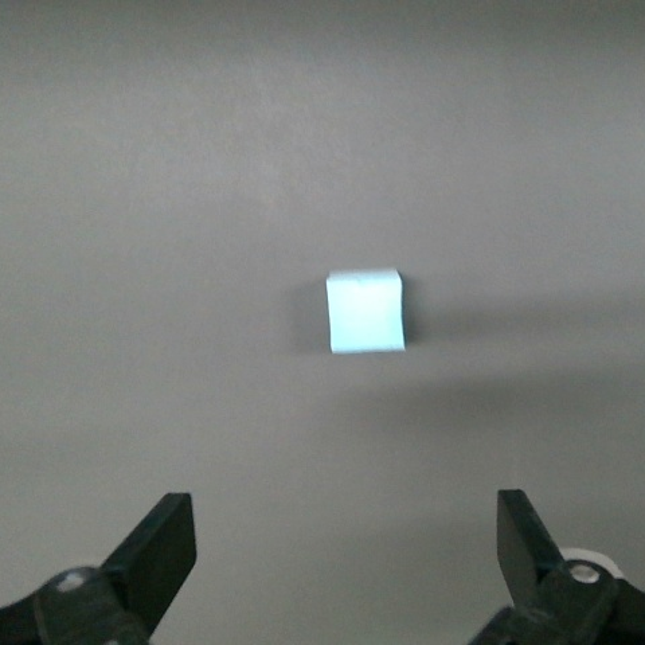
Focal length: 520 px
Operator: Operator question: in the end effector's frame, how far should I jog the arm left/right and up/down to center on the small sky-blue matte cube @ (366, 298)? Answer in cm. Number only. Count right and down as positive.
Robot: [-0.2, -6.3]
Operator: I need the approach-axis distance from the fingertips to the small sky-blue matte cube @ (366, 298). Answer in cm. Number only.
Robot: 27.2
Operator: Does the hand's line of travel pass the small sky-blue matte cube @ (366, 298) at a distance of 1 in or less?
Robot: no
